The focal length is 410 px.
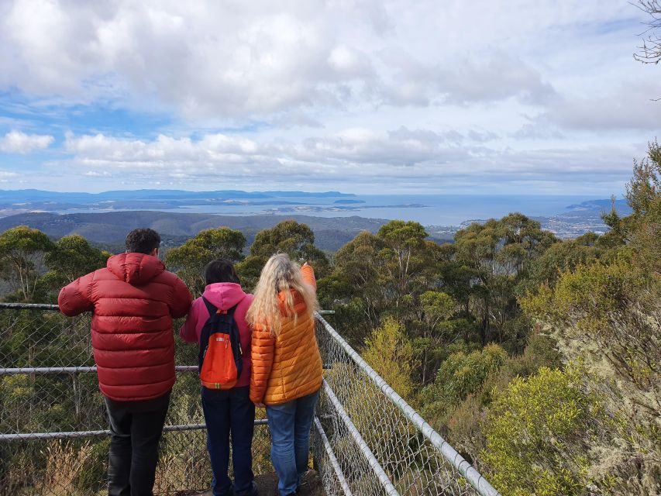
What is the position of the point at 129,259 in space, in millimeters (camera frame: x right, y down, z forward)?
(-1079, 60, 2172)

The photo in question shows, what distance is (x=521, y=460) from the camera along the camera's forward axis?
23.5ft

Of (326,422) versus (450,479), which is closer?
(450,479)

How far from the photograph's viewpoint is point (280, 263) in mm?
2395

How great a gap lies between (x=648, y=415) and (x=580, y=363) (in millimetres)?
1626

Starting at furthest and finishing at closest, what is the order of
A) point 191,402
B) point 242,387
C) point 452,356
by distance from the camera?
point 452,356, point 191,402, point 242,387

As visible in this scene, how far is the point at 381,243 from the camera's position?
2414 cm

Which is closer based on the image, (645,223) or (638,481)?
(638,481)

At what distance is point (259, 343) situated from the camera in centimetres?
232

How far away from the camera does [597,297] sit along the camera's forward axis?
38.6ft

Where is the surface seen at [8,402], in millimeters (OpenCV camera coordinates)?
(-8065, 3877, 10172)

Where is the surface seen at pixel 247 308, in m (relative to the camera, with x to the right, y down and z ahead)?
(-0.50, 0.36, 2.43)

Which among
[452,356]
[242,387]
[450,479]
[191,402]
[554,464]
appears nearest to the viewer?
[450,479]

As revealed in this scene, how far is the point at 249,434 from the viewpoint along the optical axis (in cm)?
255

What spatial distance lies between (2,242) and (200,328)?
18.9 m

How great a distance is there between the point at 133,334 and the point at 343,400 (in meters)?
1.51

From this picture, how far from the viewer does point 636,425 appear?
548 cm

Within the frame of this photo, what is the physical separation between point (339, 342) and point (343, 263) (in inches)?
819

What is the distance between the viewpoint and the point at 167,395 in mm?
2342

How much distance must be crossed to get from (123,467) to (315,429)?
4.21 ft

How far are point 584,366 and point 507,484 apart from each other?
2.53m

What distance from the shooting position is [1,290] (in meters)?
18.9
